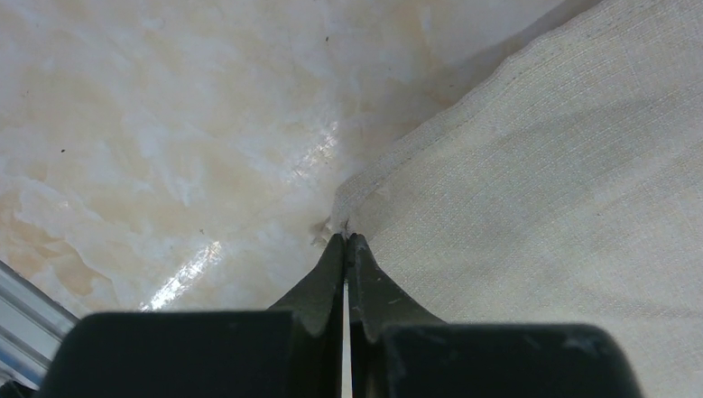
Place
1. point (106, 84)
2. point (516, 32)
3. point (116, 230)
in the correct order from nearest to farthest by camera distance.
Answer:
1. point (516, 32)
2. point (106, 84)
3. point (116, 230)

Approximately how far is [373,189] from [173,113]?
0.098 metres

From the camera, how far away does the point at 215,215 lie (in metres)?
0.196

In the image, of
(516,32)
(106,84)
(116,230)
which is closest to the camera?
(516,32)

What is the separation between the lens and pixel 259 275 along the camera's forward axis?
209 mm

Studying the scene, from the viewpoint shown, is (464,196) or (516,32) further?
(464,196)

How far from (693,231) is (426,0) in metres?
0.157

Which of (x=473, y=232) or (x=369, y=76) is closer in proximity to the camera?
(x=369, y=76)

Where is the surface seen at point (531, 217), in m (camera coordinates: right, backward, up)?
(0.083, -0.180, -0.008)

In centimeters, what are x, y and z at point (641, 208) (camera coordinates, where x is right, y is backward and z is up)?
(13.0, -17.4, -0.4)

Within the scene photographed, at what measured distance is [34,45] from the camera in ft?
0.556

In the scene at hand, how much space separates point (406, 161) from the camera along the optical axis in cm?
17.7

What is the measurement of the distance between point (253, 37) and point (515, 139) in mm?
119

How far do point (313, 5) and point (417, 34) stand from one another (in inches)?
1.68

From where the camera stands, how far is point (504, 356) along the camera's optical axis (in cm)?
3.1

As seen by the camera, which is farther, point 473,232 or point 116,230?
point 116,230

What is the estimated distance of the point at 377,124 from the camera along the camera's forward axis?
0.170 m

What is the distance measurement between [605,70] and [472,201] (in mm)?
74

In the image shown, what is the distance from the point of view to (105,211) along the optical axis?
0.201 m

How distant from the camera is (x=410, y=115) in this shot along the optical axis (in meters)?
0.166

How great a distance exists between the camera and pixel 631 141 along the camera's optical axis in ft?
0.532

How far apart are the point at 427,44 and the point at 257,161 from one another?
91 millimetres

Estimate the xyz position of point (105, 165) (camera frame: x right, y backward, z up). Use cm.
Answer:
(-12.2, -19.0, 1.7)
